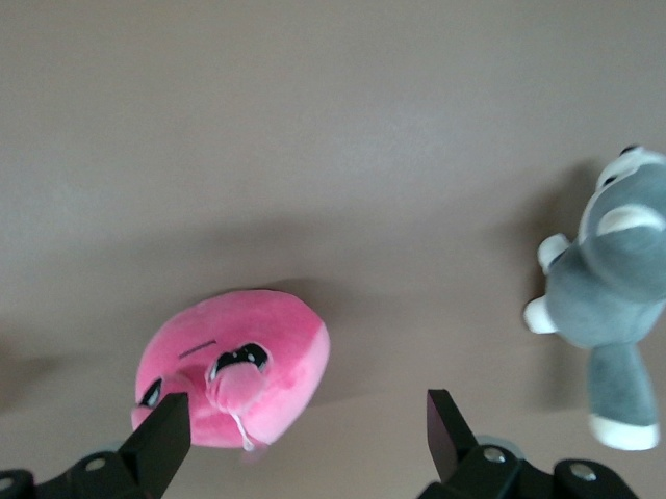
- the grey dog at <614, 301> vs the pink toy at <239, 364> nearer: the pink toy
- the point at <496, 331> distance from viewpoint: 46.6 cm
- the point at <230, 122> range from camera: 42.9 cm
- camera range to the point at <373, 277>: 45.7 cm
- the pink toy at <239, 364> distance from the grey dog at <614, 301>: 33.1 cm
